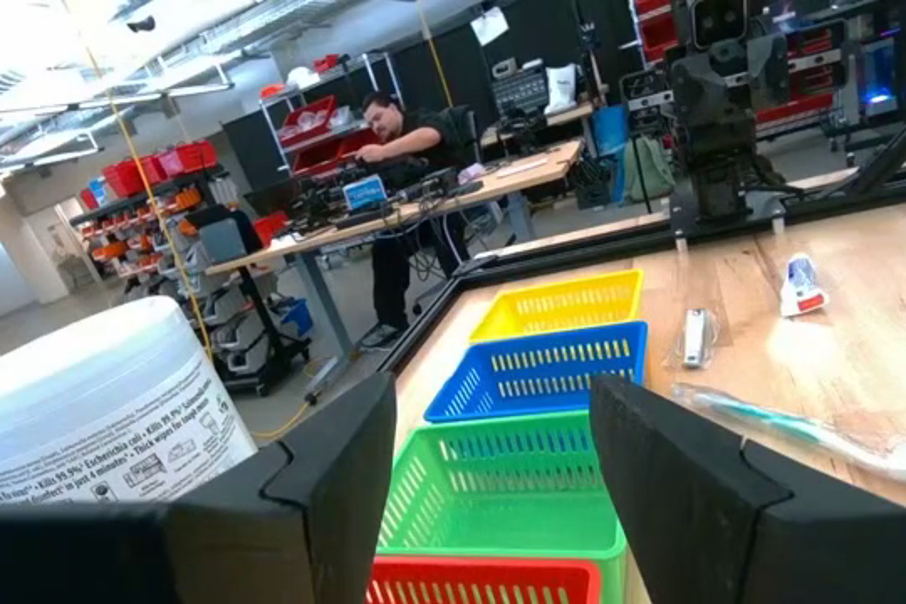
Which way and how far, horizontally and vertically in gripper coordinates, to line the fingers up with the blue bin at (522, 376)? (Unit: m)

right 0.054 meters, down 0.162 meters

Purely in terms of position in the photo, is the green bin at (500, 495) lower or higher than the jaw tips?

lower

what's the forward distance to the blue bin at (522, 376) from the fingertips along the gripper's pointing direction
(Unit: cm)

32.6 centimeters

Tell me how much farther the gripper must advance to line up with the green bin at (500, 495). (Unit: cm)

20.8 centimeters

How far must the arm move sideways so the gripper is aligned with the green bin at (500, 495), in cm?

right 2.5 centimeters

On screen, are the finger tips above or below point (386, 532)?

above

